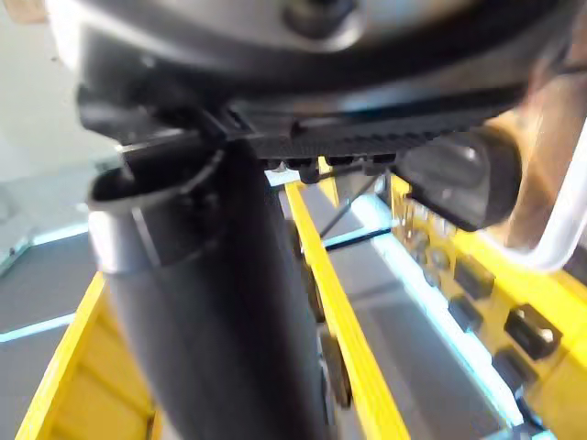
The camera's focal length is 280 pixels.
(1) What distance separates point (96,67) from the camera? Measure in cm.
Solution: 5.2cm
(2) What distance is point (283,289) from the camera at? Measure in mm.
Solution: 61mm
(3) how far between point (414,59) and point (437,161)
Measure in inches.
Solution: 14.9in
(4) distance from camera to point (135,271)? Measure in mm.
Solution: 43mm
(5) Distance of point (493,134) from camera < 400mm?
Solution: yes
